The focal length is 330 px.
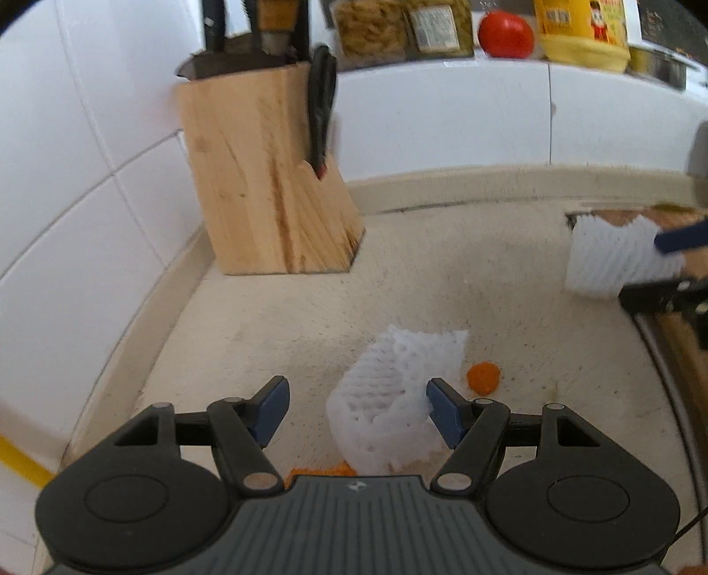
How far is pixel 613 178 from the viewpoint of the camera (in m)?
0.30

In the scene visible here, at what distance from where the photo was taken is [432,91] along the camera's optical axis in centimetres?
28.9

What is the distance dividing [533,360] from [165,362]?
1.033ft

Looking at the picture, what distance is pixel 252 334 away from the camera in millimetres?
281

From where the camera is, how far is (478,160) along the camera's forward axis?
1.106 ft

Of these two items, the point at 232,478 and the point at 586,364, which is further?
the point at 586,364

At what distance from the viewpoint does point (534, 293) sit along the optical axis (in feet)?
0.80

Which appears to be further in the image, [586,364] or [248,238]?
[248,238]

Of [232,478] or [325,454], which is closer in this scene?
[232,478]

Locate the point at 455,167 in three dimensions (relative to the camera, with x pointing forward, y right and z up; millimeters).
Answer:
(347, 116, 162)

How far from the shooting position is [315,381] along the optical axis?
0.762 feet

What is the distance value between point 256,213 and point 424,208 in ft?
0.64

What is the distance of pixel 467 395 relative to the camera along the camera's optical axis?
196 millimetres

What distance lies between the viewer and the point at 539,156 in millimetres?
318

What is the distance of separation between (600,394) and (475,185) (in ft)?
0.87

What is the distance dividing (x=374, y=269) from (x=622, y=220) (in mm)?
267

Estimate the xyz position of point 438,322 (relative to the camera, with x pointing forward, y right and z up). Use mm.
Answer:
(246, 64, -11)

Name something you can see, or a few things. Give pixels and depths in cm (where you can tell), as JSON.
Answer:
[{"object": "white foam fruit net", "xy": [390, 411]}, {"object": "wooden knife block", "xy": [265, 176], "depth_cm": 25.5}]
